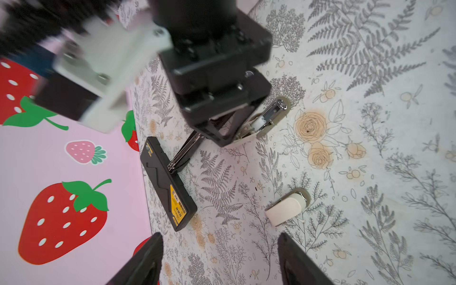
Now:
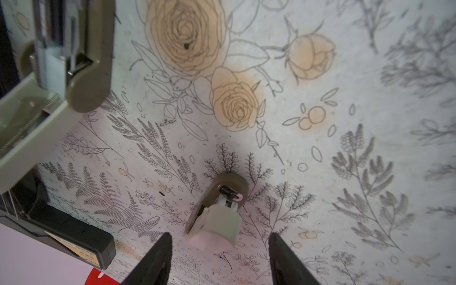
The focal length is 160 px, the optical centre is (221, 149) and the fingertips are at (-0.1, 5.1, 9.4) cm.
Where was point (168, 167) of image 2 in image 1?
[269, 174]
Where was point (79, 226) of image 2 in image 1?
[185, 192]
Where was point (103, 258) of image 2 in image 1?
[185, 220]
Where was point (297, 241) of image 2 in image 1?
[330, 258]
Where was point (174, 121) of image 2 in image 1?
[287, 154]
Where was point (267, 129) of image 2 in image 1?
[330, 172]
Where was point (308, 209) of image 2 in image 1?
[343, 230]
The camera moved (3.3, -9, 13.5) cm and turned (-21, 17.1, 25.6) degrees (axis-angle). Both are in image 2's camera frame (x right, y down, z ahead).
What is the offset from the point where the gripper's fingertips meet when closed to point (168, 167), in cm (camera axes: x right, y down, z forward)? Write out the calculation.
In image 1: (269, 174)
Lens distortion: small
Without the rotation = (269, 174) rotated by (21, -17.1, -25.6) degrees = (214, 104)
Shift in y = 104 − 167 = -63 px
Pixels from centre = 104 − 149 = -45 px
Depth = (focal length × move down − pixels from centre × move ahead) ÷ shift = (160 × (-9) − (-45) × 13.5) ÷ (-63) = (-1440 − (-607.5)) ÷ (-63) = -832.5 ÷ (-63) = 13.2 cm
Right of the camera = (x − centre x) × depth ÷ focal length = (168 − 221) × 13.2 ÷ 160 = -4.4 cm
Down from the camera = (y − centre y) × depth ÷ focal length = (167 − 149) × 13.2 ÷ 160 = 1.5 cm
Offset = (right, down, depth) − fingertips = (-4.4, 1.5, 13.2) − (-0.1, 5.1, 9.4) = (-4.3, -3.6, 3.8) cm
Would the fingertips close on that exact spot? no
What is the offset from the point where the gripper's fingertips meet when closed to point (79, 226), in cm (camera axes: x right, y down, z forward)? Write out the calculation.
In image 1: (185, 192)
Lens distortion: small
Without the rotation = (185, 192) rotated by (21, -17.1, -25.6) degrees = (145, 158)
Shift in y = 158 − 226 = -68 px
Pixels from centre = 158 − 149 = 9 px
Depth = (focal length × move down − pixels from centre × move ahead) ÷ shift = (160 × (-9) − 9 × 13.5) ÷ (-68) = (-1440 − 121.5) ÷ (-68) = -1561.5 ÷ (-68) = 23.0 cm
Right of the camera ≈ -20.5 cm
Down from the camera ≈ 10.3 cm
Offset = (right, down, depth) − fingertips = (-20.5, 10.3, 23.0) − (-0.1, 5.1, 9.4) = (-20.4, 5.2, 13.6) cm
Would the fingertips close on that exact spot? no
